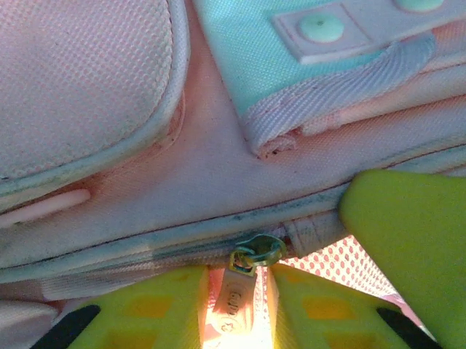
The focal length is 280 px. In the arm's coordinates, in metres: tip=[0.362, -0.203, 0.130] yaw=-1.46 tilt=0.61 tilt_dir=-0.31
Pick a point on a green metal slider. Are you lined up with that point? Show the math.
Green metal slider: pixel (255, 249)
Where the gripper would land if it went straight down: (236, 278)
Offset right in the image ≈ 0.003 m
Offset up in the image ≈ 0.012 m
Image right, in the arm's axes = (cos(yaw), sin(yaw)) = (cos(-1.46), sin(-1.46)) = (0.111, -0.994)
Image up, in the arm's axes = (-sin(yaw), cos(yaw)) = (0.994, 0.111)
Move = offset right · image right + offset up · image up = 0.003 · (0.111, -0.994) + 0.012 · (0.994, 0.111) = (0.012, -0.002) m
Target = tip + move = (0.362, -0.203) + (0.012, -0.002) = (0.374, -0.205) m
Length of the move = √(0.012² + (-0.002)²) = 0.012 m
Lined up (within 0.02 m)? 0.012 < 0.02, so yes
